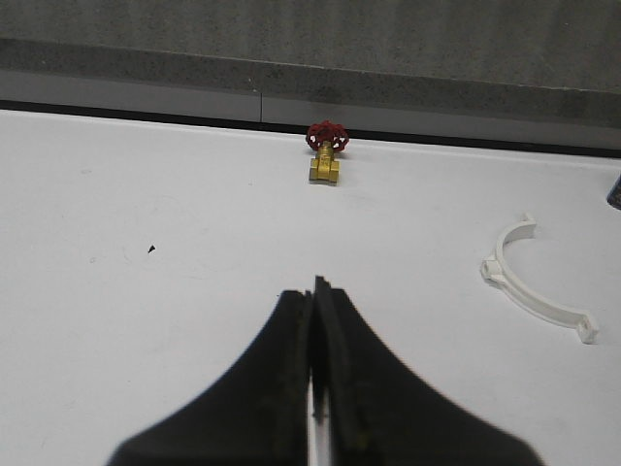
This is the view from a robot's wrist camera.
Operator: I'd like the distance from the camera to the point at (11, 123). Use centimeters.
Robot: The point at (11, 123) sits about 59.2 cm away.
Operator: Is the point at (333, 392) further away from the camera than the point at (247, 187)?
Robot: no
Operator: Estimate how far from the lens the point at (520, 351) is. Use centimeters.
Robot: It's 39.8 cm away.
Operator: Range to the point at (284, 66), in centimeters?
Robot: Close to 57.0 cm.
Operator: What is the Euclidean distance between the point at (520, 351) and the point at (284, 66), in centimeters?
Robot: It's about 39.5 cm.
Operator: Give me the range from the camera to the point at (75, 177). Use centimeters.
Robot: Roughly 52.5 cm.
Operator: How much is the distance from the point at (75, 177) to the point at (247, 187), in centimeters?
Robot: I get 18.8 cm.
